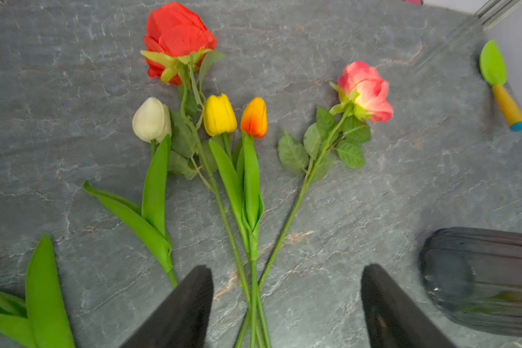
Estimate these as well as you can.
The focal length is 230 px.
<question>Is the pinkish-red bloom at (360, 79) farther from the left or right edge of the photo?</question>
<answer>left</answer>
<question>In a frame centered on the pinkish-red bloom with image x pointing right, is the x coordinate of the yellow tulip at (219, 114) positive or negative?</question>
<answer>negative</answer>
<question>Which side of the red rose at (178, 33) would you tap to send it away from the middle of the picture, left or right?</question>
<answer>right</answer>
